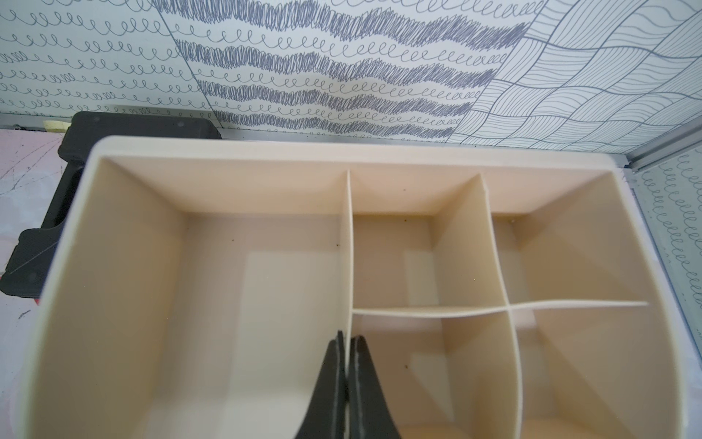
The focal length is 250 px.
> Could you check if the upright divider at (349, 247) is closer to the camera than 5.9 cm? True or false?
False.
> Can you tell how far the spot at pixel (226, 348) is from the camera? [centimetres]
14 cm.
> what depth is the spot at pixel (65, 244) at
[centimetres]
9 cm.
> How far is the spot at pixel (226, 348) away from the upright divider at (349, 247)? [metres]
0.10 m.
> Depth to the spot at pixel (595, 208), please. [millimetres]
122 mm.
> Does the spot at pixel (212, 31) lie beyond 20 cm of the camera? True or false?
True.
